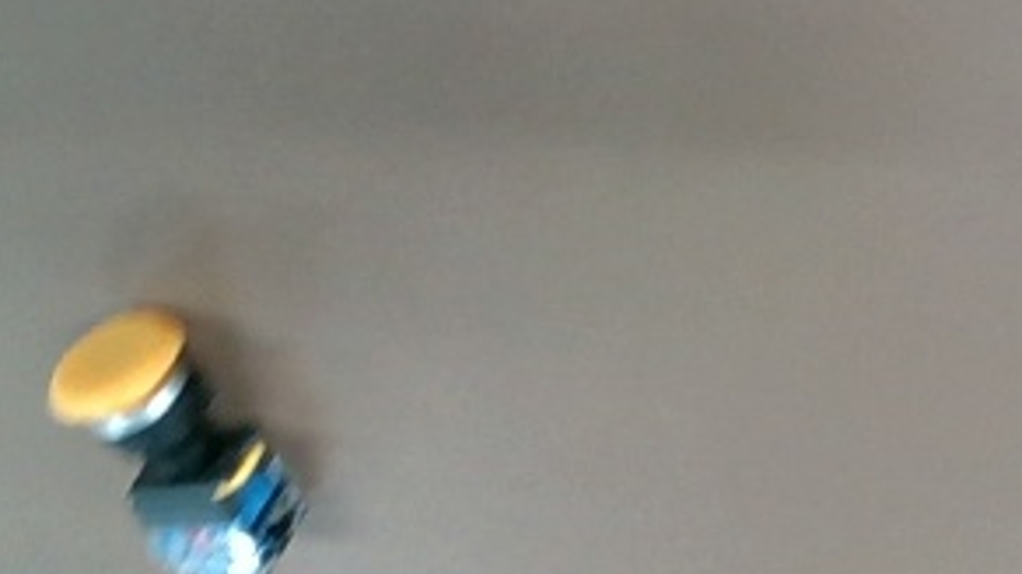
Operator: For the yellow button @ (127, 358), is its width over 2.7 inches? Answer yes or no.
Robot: no
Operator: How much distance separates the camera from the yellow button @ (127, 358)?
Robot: 37.9 centimeters
